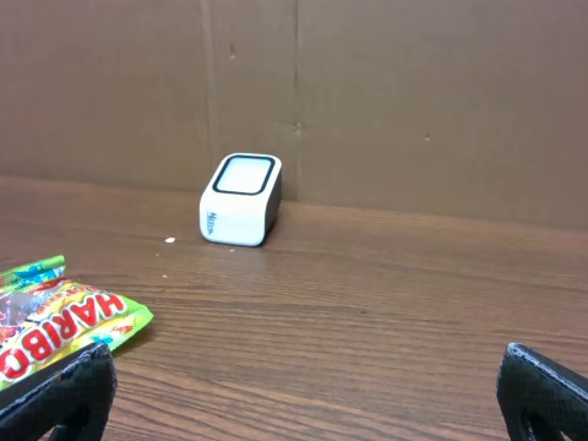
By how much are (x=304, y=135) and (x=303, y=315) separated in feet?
1.03

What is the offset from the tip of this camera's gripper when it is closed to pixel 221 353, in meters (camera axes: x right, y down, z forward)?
(-0.066, 0.082, 0.255)

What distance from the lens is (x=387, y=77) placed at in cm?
55.1

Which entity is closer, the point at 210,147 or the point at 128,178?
the point at 210,147

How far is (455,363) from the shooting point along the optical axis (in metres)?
0.34

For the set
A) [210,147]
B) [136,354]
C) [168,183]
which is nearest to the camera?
[136,354]

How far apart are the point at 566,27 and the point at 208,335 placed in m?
0.55

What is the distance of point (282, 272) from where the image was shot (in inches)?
18.35

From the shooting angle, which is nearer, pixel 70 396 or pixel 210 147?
pixel 70 396

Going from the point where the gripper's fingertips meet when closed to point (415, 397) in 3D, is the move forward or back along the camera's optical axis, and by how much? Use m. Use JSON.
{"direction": "forward", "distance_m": 0.209}

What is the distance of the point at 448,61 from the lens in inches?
20.62

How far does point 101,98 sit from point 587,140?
0.74 m

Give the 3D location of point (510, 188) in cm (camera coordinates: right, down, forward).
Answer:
(31.6, -4.7, 56.9)

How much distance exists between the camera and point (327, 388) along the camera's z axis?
31.4cm

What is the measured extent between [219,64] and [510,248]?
1.603ft

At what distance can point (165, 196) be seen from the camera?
0.68 metres

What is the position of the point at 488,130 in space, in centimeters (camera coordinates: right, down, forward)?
(27.2, -12.6, 54.6)

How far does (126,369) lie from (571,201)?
0.60m

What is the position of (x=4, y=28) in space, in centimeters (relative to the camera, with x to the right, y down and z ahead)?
(-48.0, -31.8, 66.5)

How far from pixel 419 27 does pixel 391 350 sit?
1.358 ft

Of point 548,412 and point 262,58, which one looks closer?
point 548,412

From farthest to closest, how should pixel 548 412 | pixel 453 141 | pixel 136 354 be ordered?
pixel 453 141, pixel 136 354, pixel 548 412

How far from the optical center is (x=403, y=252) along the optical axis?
506mm

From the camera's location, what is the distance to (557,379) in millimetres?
72

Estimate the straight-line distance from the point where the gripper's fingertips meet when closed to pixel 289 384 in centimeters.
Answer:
24.3

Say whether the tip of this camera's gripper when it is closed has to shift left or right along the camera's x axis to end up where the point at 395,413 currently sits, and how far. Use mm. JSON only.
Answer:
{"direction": "right", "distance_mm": 73}

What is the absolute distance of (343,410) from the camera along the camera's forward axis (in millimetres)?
295
